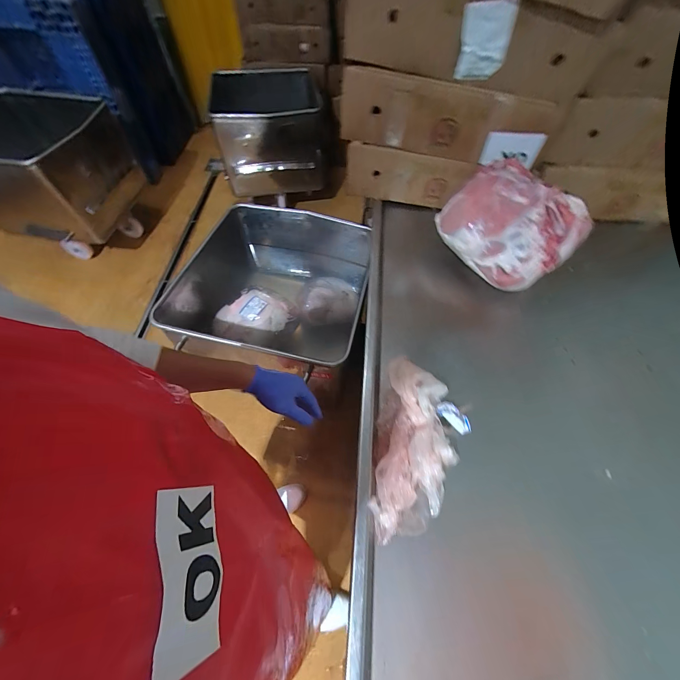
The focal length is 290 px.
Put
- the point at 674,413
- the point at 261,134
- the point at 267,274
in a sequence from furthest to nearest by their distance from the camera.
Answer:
the point at 261,134, the point at 267,274, the point at 674,413

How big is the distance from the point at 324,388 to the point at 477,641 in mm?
888

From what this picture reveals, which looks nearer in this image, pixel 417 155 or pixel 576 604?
pixel 576 604

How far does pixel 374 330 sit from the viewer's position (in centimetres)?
77.6

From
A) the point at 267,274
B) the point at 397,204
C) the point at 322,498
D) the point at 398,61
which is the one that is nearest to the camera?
the point at 398,61

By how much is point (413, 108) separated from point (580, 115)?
0.427m

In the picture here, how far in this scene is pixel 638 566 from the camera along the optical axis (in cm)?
58.9

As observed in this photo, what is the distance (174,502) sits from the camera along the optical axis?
198 mm

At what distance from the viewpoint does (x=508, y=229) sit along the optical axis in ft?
2.399

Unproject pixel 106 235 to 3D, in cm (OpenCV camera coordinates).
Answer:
(-157.9, -70.8, 198.4)

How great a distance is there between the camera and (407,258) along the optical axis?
1040 millimetres

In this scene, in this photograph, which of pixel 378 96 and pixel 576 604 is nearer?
pixel 576 604

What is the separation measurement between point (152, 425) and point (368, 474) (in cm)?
47.9

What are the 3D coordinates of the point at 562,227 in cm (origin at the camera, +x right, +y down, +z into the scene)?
(53.4, -27.1, 70.4)

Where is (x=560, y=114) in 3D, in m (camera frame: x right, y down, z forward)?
(0.560, -0.571, 0.745)

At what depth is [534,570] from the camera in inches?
25.13

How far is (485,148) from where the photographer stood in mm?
813

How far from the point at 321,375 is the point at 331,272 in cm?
66.6

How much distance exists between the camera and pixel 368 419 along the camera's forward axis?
0.653m

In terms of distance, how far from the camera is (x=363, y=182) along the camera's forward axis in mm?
969

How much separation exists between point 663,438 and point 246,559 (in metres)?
0.947

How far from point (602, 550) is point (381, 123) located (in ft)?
3.836
